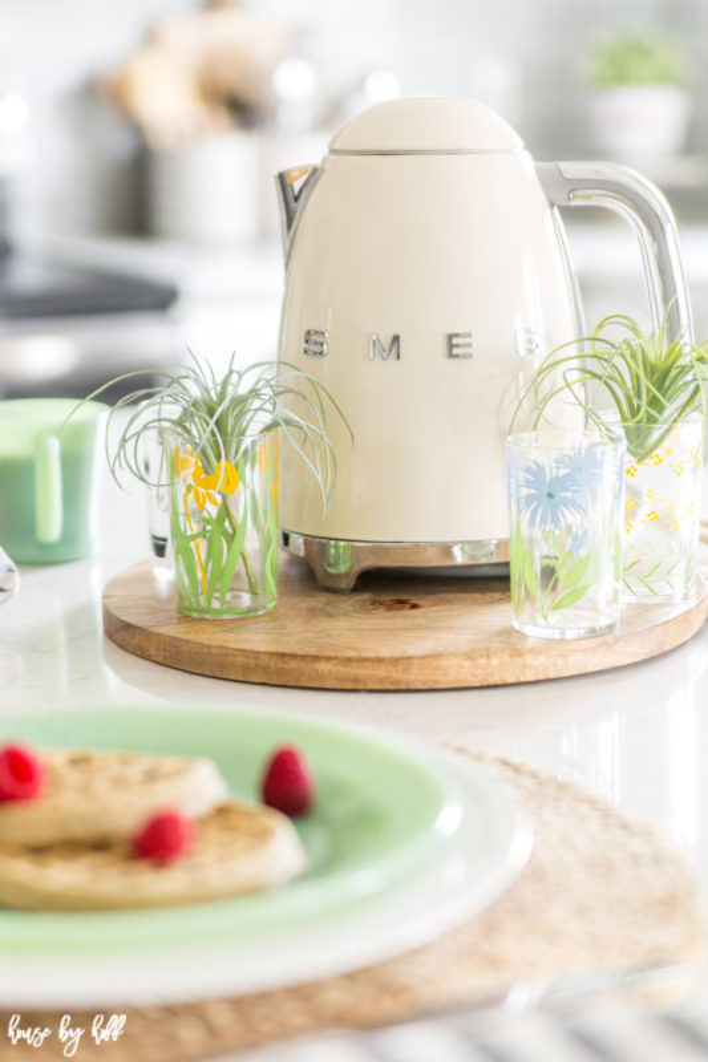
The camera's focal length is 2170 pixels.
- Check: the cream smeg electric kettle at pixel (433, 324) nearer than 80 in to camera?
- yes
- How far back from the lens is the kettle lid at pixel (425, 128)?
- 42 in or so.
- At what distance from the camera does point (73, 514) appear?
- Roughly 47 in from the viewpoint.
